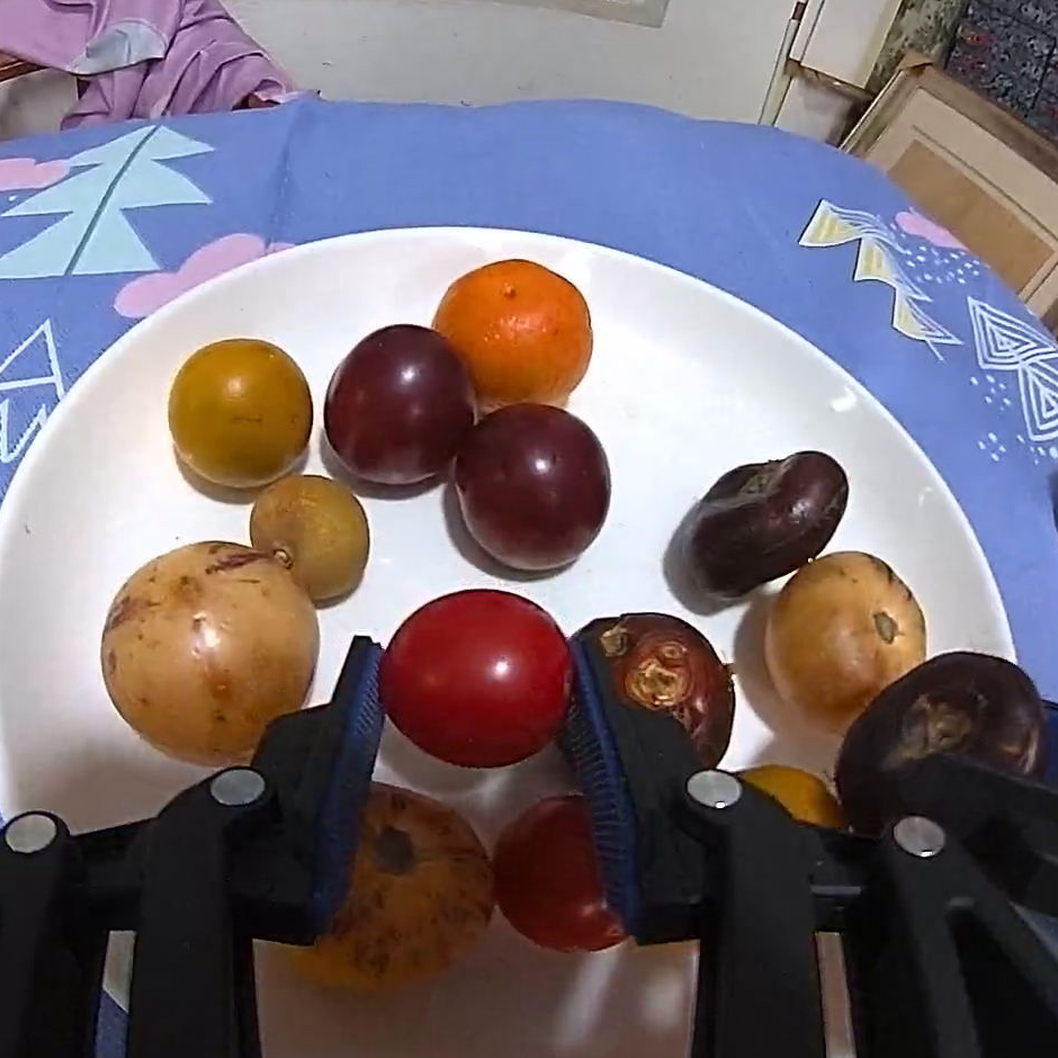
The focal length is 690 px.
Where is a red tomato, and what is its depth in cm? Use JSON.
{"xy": [474, 683], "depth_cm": 10.4}
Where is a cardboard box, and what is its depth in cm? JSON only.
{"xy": [1024, 206], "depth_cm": 83.0}
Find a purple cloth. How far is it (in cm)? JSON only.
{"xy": [149, 44], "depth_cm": 65.1}
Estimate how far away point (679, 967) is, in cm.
11.4
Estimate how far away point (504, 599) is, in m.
0.116
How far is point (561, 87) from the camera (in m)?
1.125
